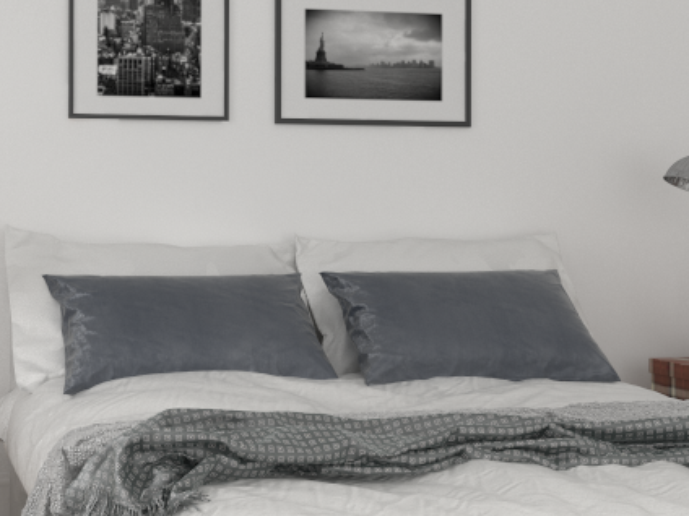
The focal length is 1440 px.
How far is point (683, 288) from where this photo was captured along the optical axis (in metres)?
5.48

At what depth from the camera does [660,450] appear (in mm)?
3294

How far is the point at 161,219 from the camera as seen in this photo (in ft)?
15.6

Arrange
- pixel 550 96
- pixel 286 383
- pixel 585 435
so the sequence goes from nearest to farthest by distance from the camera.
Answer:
pixel 585 435
pixel 286 383
pixel 550 96

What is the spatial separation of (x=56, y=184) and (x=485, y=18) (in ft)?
5.39

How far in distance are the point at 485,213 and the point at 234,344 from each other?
1365mm

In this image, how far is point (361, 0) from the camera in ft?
16.3

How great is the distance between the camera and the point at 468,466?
10.1 ft

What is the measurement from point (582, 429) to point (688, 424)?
9.3 inches

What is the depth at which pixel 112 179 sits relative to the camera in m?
4.70

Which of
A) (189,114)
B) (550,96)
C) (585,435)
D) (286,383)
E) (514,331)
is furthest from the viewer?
(550,96)

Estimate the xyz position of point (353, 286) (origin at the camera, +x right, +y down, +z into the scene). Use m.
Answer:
(0.02, 0.09, 4.53)

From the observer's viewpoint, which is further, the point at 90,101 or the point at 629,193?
the point at 629,193

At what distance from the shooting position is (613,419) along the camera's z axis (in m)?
3.53

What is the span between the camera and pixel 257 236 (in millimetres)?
4886

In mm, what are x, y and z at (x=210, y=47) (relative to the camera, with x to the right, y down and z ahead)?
(-448, -706, 4799)

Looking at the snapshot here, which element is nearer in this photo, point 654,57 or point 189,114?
point 189,114

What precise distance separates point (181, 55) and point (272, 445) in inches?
85.3

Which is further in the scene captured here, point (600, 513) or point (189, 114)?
point (189, 114)

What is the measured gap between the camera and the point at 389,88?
5033mm

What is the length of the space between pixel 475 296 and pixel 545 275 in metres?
0.34

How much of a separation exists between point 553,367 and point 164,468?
194cm

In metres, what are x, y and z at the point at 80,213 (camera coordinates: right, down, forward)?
(-0.86, -0.15, 4.66)
